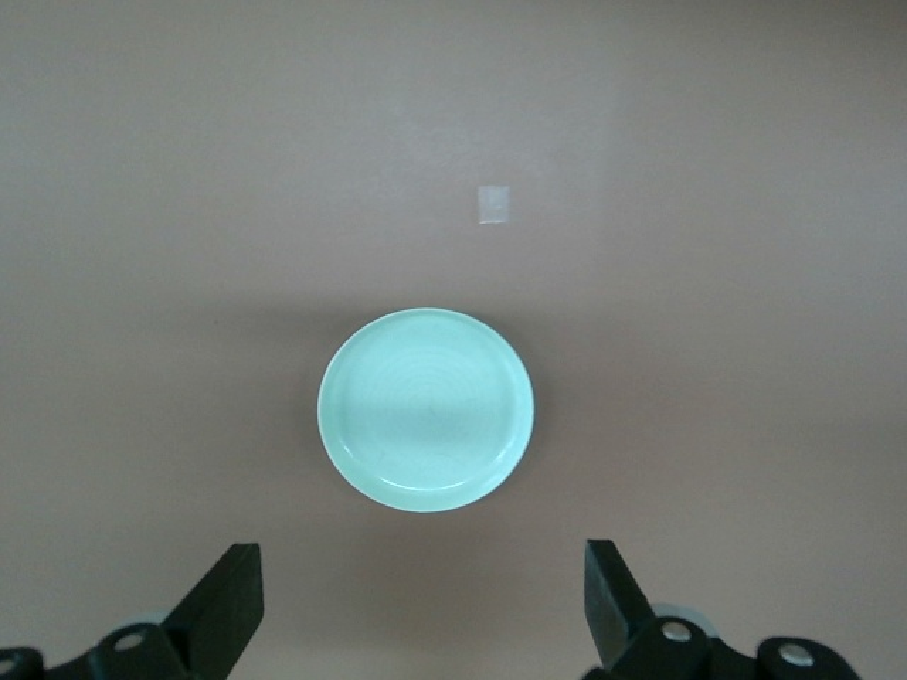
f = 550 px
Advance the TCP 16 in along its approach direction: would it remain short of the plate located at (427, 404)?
no
